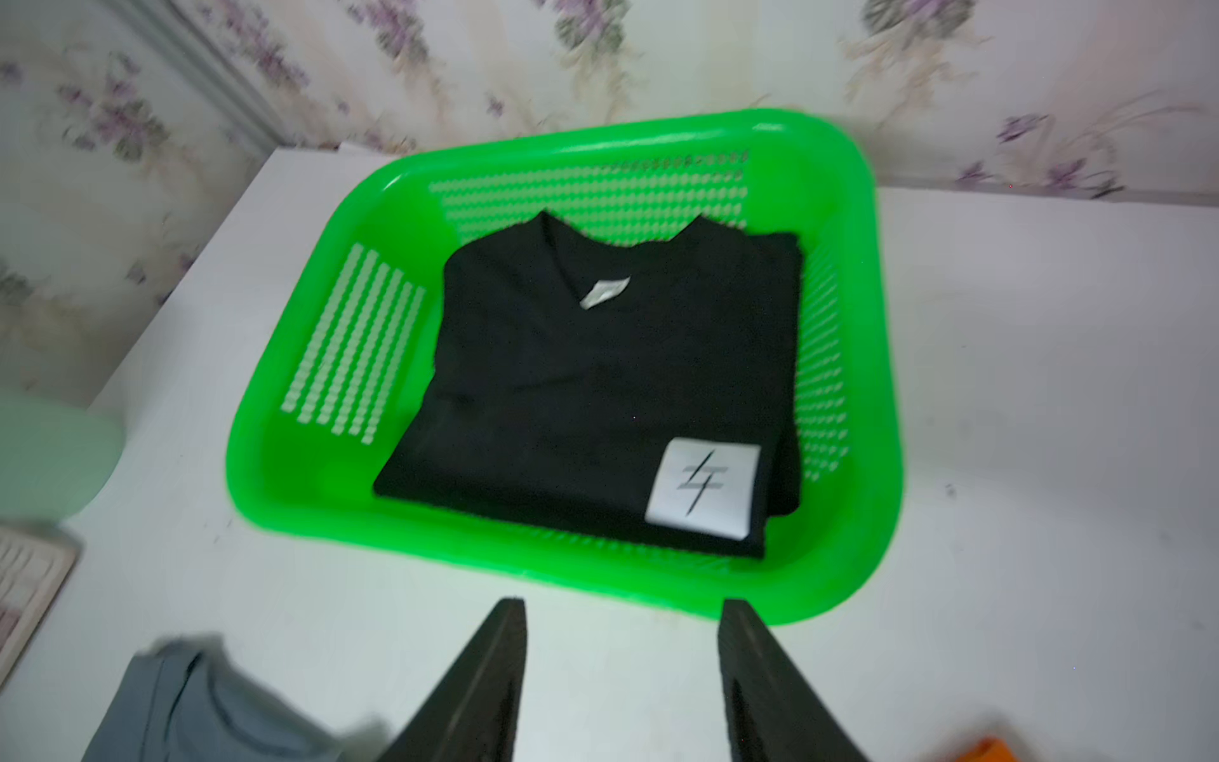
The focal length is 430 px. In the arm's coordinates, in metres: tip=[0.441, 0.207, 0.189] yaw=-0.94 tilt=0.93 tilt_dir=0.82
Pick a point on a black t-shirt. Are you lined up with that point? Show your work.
Black t-shirt: at (569, 395)
Spot straight below the gripper: (669, 612)
Error right in the image ≈ -0.072 m
Error up in the image ≈ 0.122 m
Image right, in the arm's axes = (cos(yaw), sin(yaw)) = (cos(-0.94), sin(-0.94)) = (0.590, -0.808)
Image up, in the arm's axes = (-sin(yaw), cos(yaw)) = (0.808, 0.590)
Move = error right · image right + error up · image up = -0.072 · (0.590, -0.808) + 0.122 · (0.808, 0.590) = (0.056, 0.130) m
Goal = tip + move = (0.441, 0.207) + (0.056, 0.130) = (0.497, 0.337) m
Distance to move = √(0.056² + 0.130²) = 0.142 m
Lined up (within 0.02 m)? 0.142 ≥ 0.02, so no
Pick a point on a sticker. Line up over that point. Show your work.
Sticker: at (700, 498)
Spot straight below the gripper: (669, 612)
Error right in the image ≈ 0.014 m
Error up in the image ≈ 0.045 m
Image right, in the arm's axes = (cos(yaw), sin(yaw)) = (cos(-0.94), sin(-0.94)) = (0.590, -0.808)
Image up, in the arm's axes = (-sin(yaw), cos(yaw)) = (0.808, 0.590)
Move = error right · image right + error up · image up = 0.014 · (0.590, -0.808) + 0.045 · (0.808, 0.590) = (0.045, 0.015) m
Goal = tip + move = (0.441, 0.207) + (0.045, 0.015) = (0.486, 0.222) m
Distance to move = √(0.045² + 0.015²) = 0.047 m
Lined up already (within 0.02 m)? 0.047 ≥ 0.02, so no
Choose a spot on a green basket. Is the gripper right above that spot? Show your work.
Green basket: at (764, 170)
Spot straight below the gripper: (669, 612)
Error right in the image ≈ 0.068 m
Error up in the image ≈ 0.234 m
Image right, in the arm's axes = (cos(yaw), sin(yaw)) = (cos(-0.94), sin(-0.94)) = (0.590, -0.808)
Image up, in the arm's axes = (-sin(yaw), cos(yaw)) = (0.808, 0.590)
Move = error right · image right + error up · image up = 0.068 · (0.590, -0.808) + 0.234 · (0.808, 0.590) = (0.229, 0.083) m
Goal = tip + move = (0.441, 0.207) + (0.229, 0.083) = (0.670, 0.290) m
Distance to move = √(0.229² + 0.083²) = 0.244 m
Lined up (within 0.02 m)? 0.244 ≥ 0.02, so no
